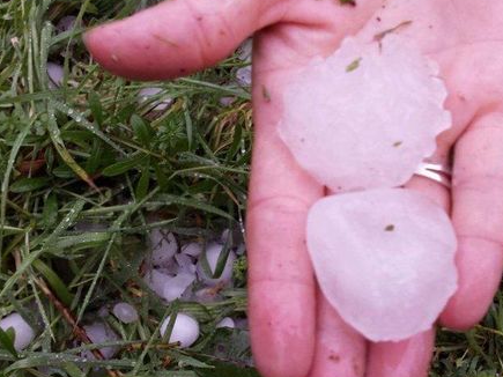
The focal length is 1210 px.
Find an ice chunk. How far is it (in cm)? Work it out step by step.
Location: (364, 115)
Edges: (293, 153), (435, 76)
Apparent span = √((435 - 293)² + (153 - 76)²) = 162 px
Actual span ≈ 4.3 cm
Distance from the camera = focal length × actual span / apparent span = 1210 × 4.3 / 162 = 32.1 cm
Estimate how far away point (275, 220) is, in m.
0.306
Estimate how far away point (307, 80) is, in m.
0.324
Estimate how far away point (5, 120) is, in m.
0.372
